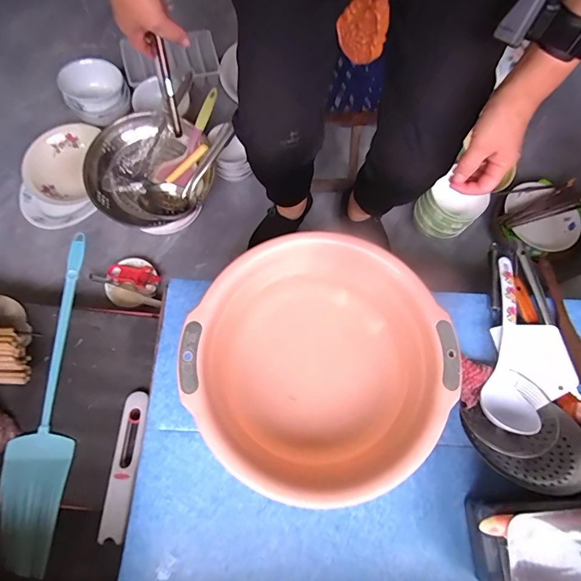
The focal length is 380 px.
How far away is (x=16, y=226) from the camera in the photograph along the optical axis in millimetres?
978

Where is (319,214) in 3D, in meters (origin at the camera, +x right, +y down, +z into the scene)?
(0.076, -0.196, 0.984)

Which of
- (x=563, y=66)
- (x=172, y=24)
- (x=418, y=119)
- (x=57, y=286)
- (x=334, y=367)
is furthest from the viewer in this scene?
(x=57, y=286)

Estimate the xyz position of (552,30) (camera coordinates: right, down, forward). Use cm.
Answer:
(25.9, -25.7, 37.0)

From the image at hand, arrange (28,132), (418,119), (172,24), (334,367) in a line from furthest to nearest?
(28,132) → (334,367) → (418,119) → (172,24)

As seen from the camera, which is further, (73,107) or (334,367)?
(73,107)

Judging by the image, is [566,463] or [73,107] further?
[73,107]

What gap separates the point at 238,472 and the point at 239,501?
126 millimetres

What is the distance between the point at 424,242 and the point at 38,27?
50.40 inches

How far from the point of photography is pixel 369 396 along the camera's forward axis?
22.35 inches

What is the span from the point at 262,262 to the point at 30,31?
3.886 feet

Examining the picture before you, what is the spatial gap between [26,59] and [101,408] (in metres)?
1.052

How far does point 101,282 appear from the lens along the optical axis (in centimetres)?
90.2

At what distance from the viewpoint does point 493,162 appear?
45.8 centimetres

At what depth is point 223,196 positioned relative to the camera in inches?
39.09

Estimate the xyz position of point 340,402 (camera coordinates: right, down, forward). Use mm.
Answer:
(75, 165, 570)

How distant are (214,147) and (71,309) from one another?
46.2 cm

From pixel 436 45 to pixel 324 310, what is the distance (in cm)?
39.5

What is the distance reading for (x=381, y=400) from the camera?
56.2 centimetres

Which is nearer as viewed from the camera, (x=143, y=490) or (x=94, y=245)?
(x=143, y=490)

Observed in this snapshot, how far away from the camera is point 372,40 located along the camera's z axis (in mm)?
243

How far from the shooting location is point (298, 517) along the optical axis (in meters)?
0.537

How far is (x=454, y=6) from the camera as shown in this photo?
1.446 feet
